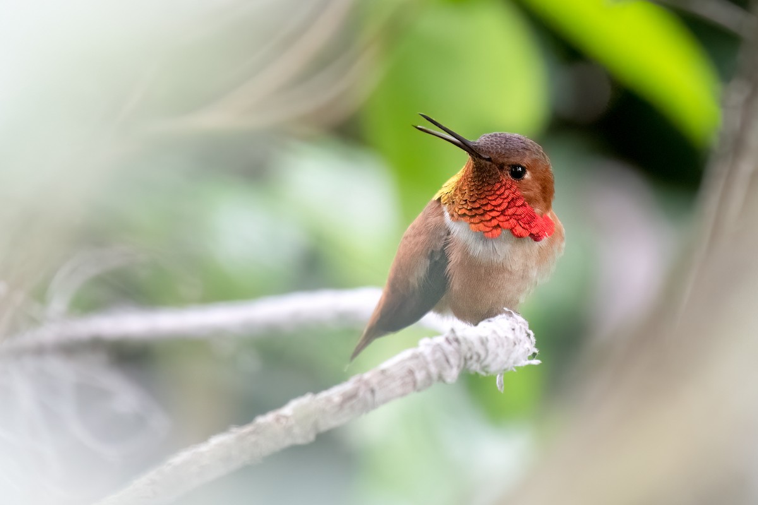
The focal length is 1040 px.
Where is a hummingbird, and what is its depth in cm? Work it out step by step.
Location: (475, 237)
Edges: (355, 357), (541, 148)
Size in the image = √((541 - 355)² + (357 - 148)²) = 280 px
Real size ≈ 6.6 cm
Distance = focal length × real size / size in the image = 1040 × 6.6 / 280 = 24.5 cm
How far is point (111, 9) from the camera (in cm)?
29.1
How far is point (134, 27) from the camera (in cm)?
29.9
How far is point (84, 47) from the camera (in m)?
0.291
